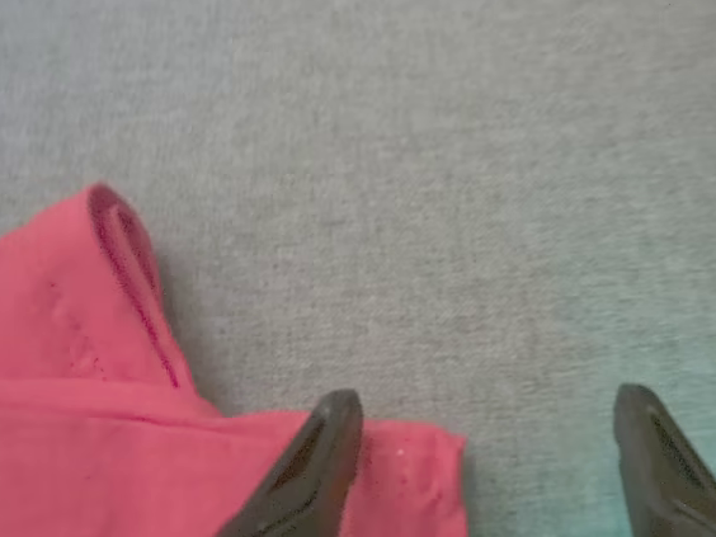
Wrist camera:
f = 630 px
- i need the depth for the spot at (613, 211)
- about 13.3 cm
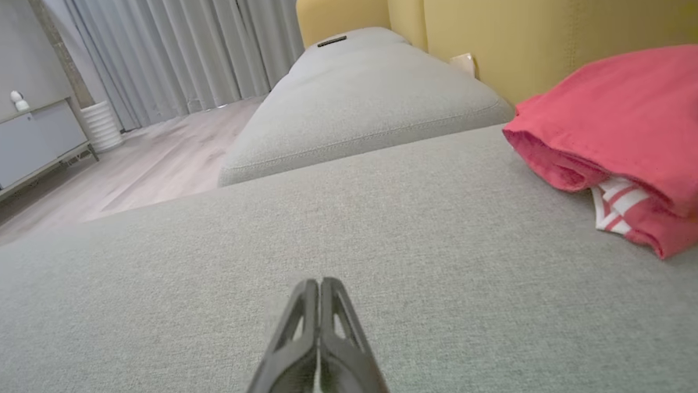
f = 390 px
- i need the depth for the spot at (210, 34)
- about 365.2 cm
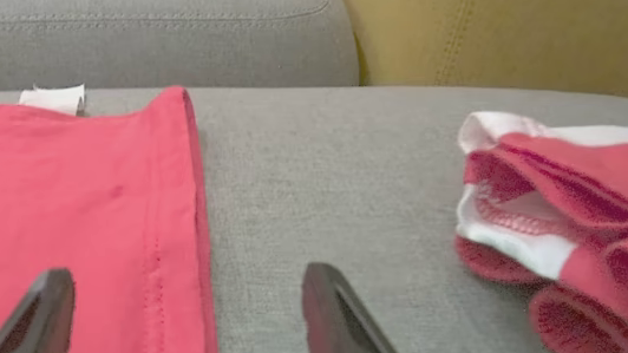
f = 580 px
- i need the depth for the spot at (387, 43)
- about 53.0 cm
